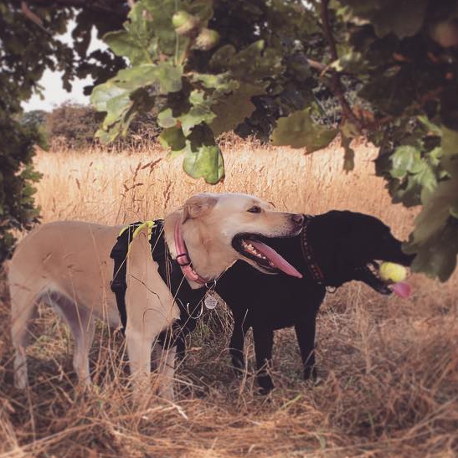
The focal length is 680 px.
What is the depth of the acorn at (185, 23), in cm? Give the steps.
Endpoints: (171, 23), (200, 23)
Real size ≈ 9.9 cm
Size in the image = 200 - 171 = 29 px
Distance from the camera = focal length × real size / size in the image = 680 × 9.9 / 29 = 232.1 cm
